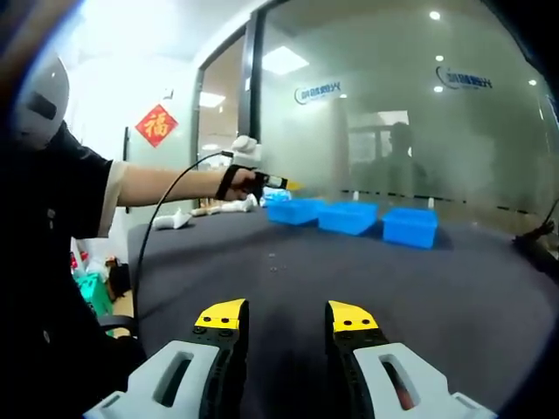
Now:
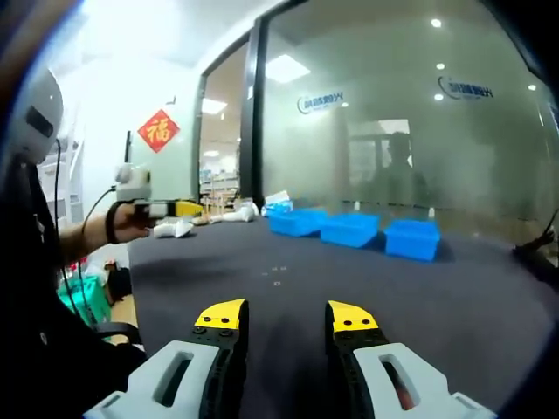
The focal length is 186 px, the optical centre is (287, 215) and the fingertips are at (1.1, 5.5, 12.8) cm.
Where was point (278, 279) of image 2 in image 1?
[275, 266]
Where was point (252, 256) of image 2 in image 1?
[250, 245]
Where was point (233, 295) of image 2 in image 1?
[233, 289]
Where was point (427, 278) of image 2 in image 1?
[425, 266]
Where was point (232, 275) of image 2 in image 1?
[231, 266]
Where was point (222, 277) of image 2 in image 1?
[221, 268]
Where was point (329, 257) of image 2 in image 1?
[328, 246]
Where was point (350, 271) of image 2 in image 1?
[348, 258]
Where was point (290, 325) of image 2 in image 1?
[289, 316]
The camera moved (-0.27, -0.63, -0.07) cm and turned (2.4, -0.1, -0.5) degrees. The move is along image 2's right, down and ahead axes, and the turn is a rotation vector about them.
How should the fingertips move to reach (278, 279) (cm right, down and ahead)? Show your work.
In image 1: (275, 266)
Lens distortion: small
With the camera's turn undone = (275, 266) rotated by (-2.4, 0.1, 0.5) degrees = (275, 274)
Disparity in y = 274 - 279 = -5 px, too small to triangulate
Estimated depth ≈ 27.1 cm
Right of the camera ≈ -1.5 cm
Down from the camera ≈ 9.8 cm
From the fingertips = (right, down, depth) - fingertips = (-1.5, 9.8, 27.1) - (1.1, 5.5, 12.8) = (-2.6, 4.3, 14.3) cm
Would the fingertips close on that exact spot? no
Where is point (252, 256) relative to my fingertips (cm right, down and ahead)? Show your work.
In image 1: (250, 245)
Lens distortion: small
With the camera's turn undone = (250, 245) rotated by (-2.4, 0.1, 0.5) degrees = (250, 253)
Disparity in y = 253 - 256 = -3 px, too small to triangulate
Estimated depth ≈ 37.0 cm
Right of the camera ≈ -7.2 cm
Down from the camera ≈ 8.3 cm
From the fingertips = (right, down, depth) - fingertips = (-7.2, 8.3, 37.0) - (1.1, 5.5, 12.8) = (-8.3, 2.8, 24.2) cm
Would the fingertips close on that exact spot? no
